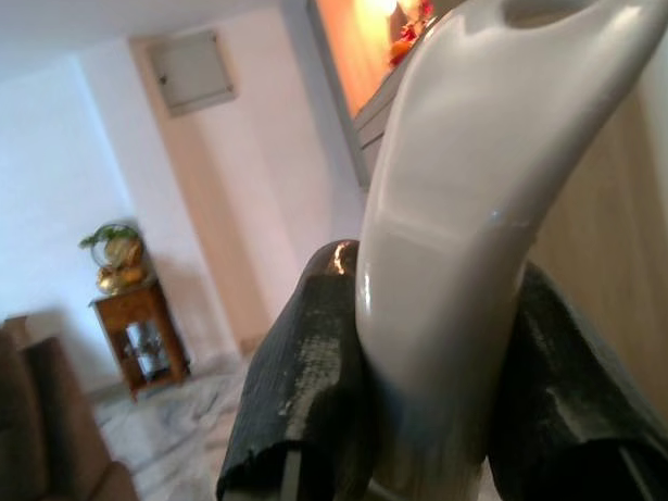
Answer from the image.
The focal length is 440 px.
Prompt: Find the real distance, not the image one, between the spot at pixel (479, 383) and the spot at pixel (607, 111).
Response: 4.5 centimeters.

Prompt: What is the depth value of the spot at pixel (479, 383)?
Response: 6.1 centimeters.

Prompt: Distance of the spot at pixel (385, 465) from the lens?
Response: 6.7 centimeters.

Prompt: I'd like to know the distance between the spot at pixel (428, 487) and the spot at pixel (437, 462).
Response: 0.5 centimeters.

